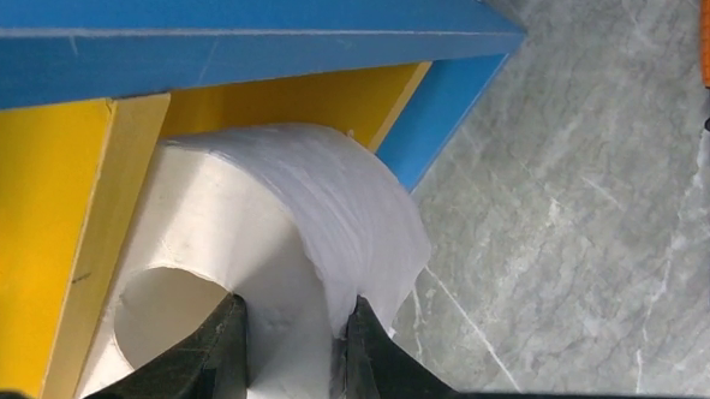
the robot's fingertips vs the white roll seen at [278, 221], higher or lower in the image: lower
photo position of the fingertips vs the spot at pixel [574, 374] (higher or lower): higher
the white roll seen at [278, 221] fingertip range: 1.3 in
